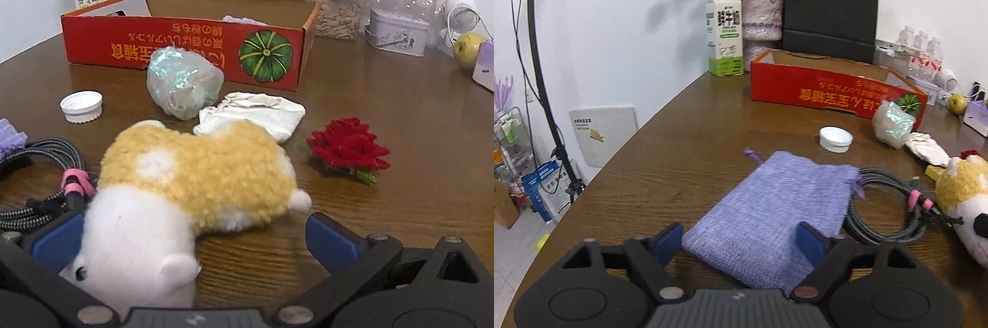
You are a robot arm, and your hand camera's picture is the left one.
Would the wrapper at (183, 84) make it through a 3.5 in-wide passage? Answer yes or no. yes
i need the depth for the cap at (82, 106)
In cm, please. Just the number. 30.2
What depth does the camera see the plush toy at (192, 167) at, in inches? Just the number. 5.5
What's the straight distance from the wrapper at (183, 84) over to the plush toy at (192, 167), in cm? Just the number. 14.9
